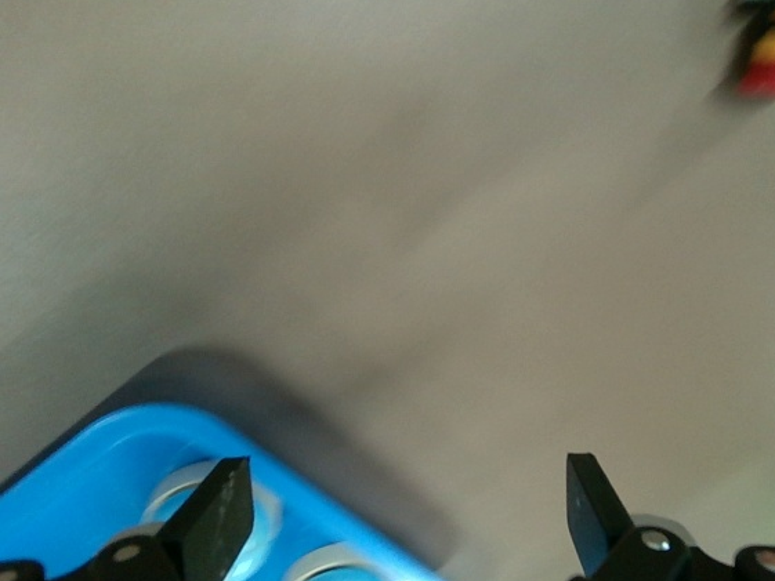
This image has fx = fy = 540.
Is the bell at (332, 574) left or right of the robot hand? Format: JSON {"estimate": "left"}
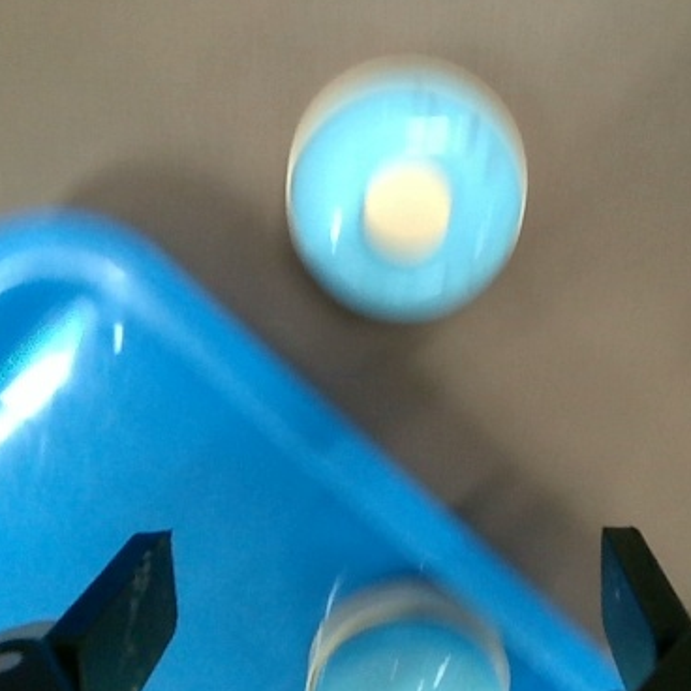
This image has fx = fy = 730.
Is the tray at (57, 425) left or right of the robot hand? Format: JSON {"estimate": "left"}
